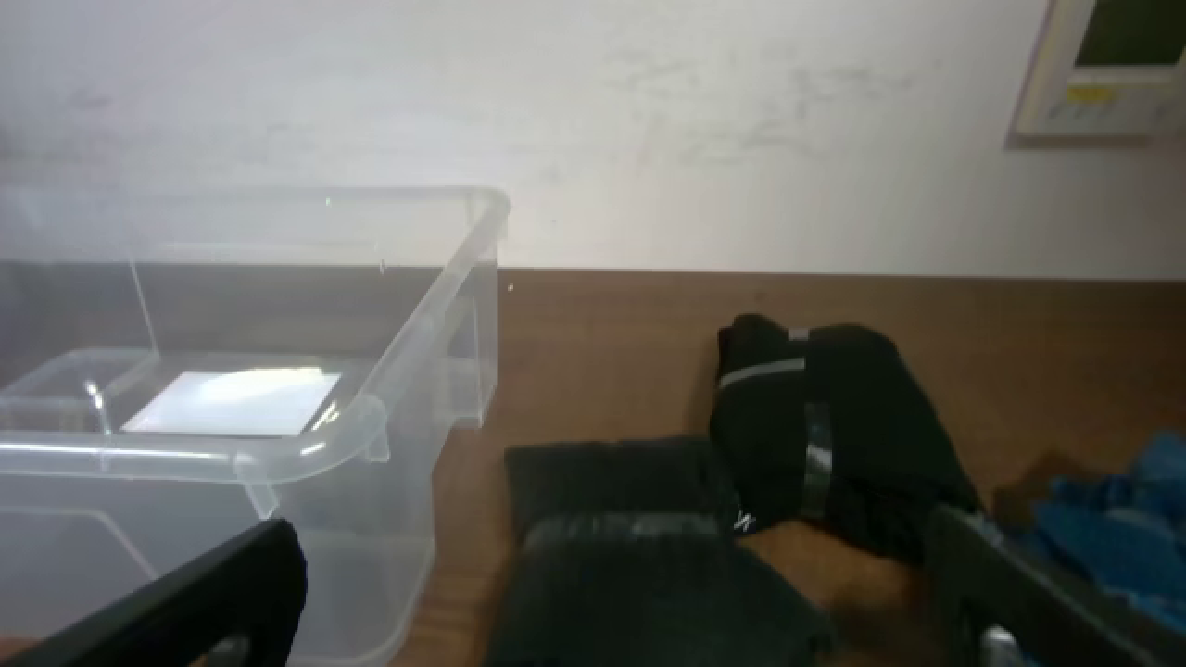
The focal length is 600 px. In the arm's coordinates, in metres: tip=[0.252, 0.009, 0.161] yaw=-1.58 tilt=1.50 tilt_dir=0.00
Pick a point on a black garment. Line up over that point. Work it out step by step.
Black garment: pixel (892, 473)
Where the gripper would land: below the picture
Offset right in the picture: about 0.147 m
Offset up in the picture: about 0.159 m
Picture right, in the arm's axes = (cos(yaw), sin(yaw)) = (cos(-1.58), sin(-1.58)) = (-0.009, -1.000)
Picture up, in the arm's axes = (-sin(yaw), cos(yaw)) = (1.000, -0.009)
Move = offset right * picture right + offset up * picture up = 0.147 * (-0.009, -1.000) + 0.159 * (1.000, -0.009) = (0.158, -0.148) m
New position = tip + move = (0.252, 0.009) + (0.158, -0.148) = (0.410, -0.139) m
Distance to move = sqrt(0.158^2 + (-0.148)^2) = 0.216 m
Lined up before moving (within 0.02 m)? 0.216 >= 0.02, so no
